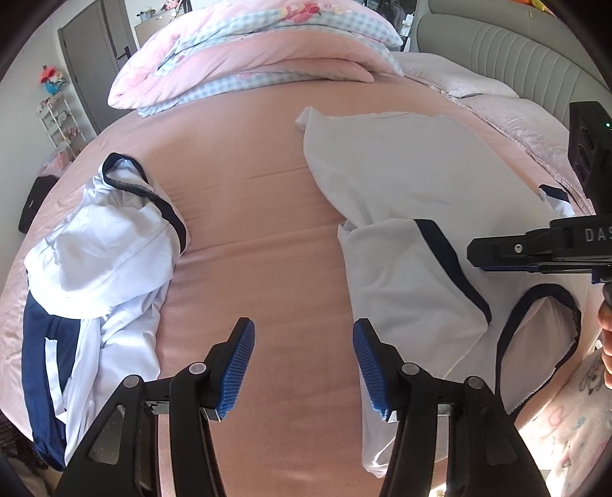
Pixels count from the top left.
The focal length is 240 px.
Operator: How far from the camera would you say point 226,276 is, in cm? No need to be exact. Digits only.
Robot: 21
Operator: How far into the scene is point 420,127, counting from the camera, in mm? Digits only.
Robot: 307
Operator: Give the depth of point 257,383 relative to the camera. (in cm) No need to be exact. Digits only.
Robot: 15
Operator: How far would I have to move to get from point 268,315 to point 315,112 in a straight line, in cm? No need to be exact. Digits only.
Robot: 29
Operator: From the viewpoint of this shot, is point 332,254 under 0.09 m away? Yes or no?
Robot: no
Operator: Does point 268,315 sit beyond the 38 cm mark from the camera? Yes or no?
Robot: no
